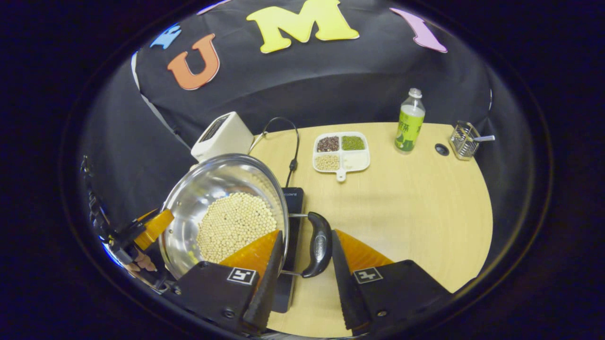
Distance of the spot at pixel column 282, row 177 from the lens?
[1] 44.5 cm [2] 80.8 cm
1
What's the range from the camera to the spot at pixel column 230, row 87?
[1] 94.1 cm [2] 27.7 cm [3] 51.1 cm [4] 173.3 cm
3
For this image, determine the depth of the spot at pixel column 350, row 195.
[1] 35.5 cm [2] 50.0 cm
1
How far into the scene is the spot at pixel column 252, row 208, counting from the camera?
[1] 9.1 cm [2] 15.0 cm [3] 41.0 cm [4] 24.8 cm
4
Along the viewing direction, how far away is the spot at pixel column 376, row 174?
[1] 36.7 cm [2] 75.2 cm [3] 153.9 cm
1
am i right that the spot at pixel column 275, row 115 is further from camera than the spot at pixel column 352, row 124
[1] Yes [2] No
1
